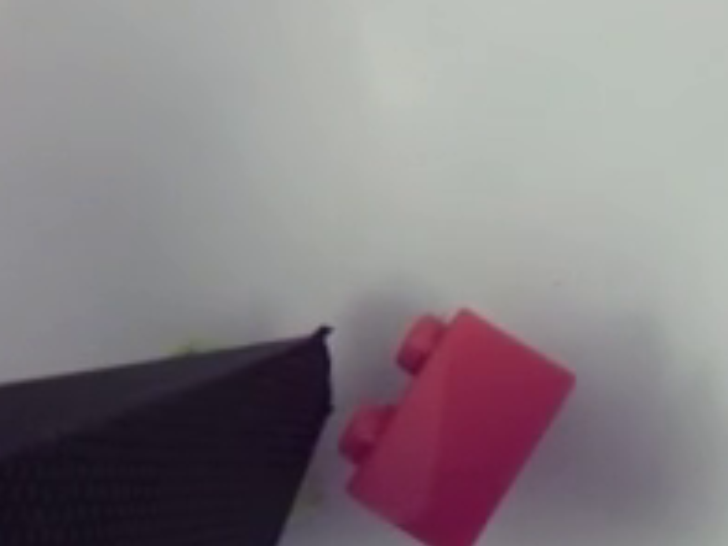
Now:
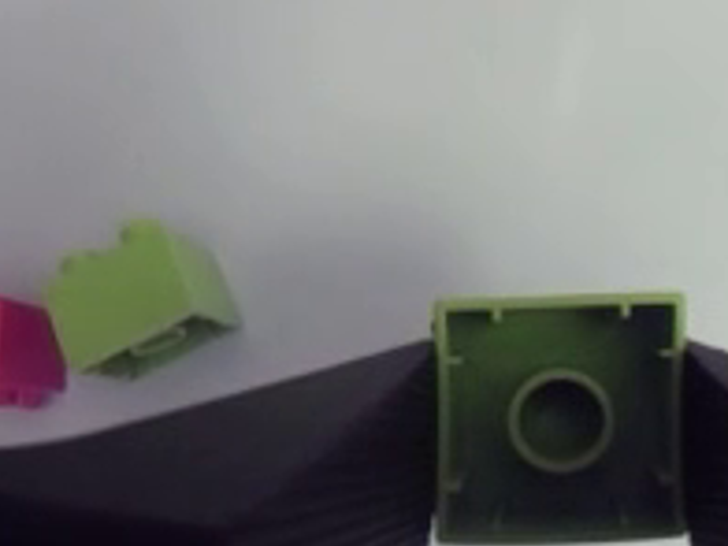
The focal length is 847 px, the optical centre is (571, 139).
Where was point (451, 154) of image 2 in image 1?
[183, 219]
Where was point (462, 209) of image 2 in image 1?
[205, 283]
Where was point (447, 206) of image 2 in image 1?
[188, 282]
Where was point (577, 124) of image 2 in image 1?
[321, 152]
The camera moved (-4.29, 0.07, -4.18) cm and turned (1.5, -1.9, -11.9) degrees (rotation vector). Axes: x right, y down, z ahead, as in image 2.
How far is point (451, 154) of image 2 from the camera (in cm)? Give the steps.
Same point in image 1: (183, 219)
Lens distortion: too large to triangulate
Depth by eye ≈ 19.2 cm
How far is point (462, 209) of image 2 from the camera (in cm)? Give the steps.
Same point in image 1: (205, 283)
Lens distortion: too large to triangulate
Depth by eye ≈ 18.8 cm
